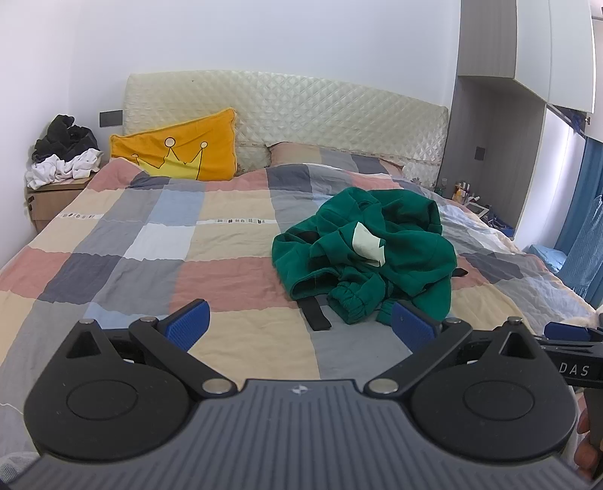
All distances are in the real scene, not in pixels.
The direct distance between the spot at pixel (x=364, y=24) and the spot at pixel (x=200, y=75) works out to 932 mm.
The spot at pixel (x=217, y=248) and the spot at pixel (x=489, y=156) are 1782 mm apart.
The spot at pixel (x=489, y=156) appears at a camera distance of 1535 mm.
